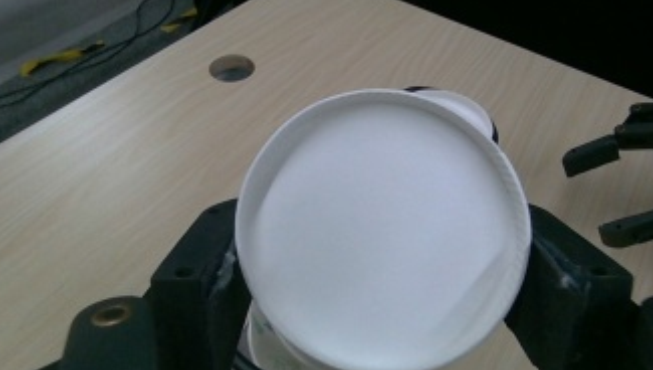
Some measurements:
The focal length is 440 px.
Question: Does the cup seen at x=384, y=236 lie beyond 5 centimetres of the camera? Answer yes or no.
Answer: Yes

Question: Of the surface at x=197, y=45 and the surface at x=145, y=113, which is a longer way from the camera?
Answer: The surface at x=197, y=45

Question: Which one is farther, camera-wise: the surface at x=185, y=61 or the surface at x=398, y=248?
Answer: The surface at x=185, y=61

Question: More than 20 centimetres between the camera and the surface at x=147, y=153? Answer yes or no.
Answer: Yes

Question: What's the camera depth reading for the surface at x=51, y=29?
Answer: 167.6 centimetres

Question: camera to the surface at x=320, y=89 distance pls
Answer: 46.9 centimetres

